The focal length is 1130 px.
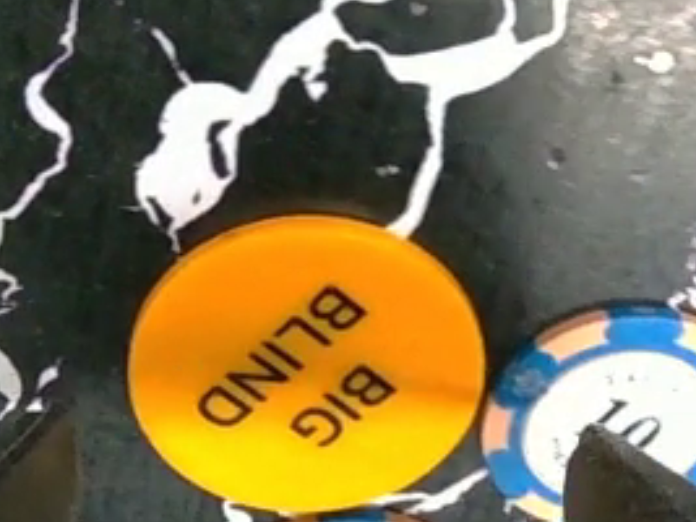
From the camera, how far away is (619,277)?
0.153 m

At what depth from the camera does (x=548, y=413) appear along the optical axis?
16.1cm

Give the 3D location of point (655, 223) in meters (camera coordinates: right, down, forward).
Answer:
(0.040, -0.005, 0.149)

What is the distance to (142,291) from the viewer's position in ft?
0.491

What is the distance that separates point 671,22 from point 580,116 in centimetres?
1.5

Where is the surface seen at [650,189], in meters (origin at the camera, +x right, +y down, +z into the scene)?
(0.039, -0.009, 0.146)

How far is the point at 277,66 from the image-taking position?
0.134 m

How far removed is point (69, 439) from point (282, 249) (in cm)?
3.8

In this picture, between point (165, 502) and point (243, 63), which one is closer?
point (243, 63)

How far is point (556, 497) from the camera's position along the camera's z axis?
0.170 m

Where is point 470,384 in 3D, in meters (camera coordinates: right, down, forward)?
(0.017, 0.017, 0.157)

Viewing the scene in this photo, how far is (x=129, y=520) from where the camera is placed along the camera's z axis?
0.171 m

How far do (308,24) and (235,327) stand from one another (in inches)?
1.64

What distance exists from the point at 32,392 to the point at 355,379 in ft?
0.149

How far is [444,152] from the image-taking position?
0.141 metres

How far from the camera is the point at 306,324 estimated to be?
0.149m

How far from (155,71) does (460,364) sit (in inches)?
2.24

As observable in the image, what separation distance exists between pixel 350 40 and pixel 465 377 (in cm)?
5.0

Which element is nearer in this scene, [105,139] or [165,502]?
[105,139]

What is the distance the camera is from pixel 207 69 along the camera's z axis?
0.438 ft
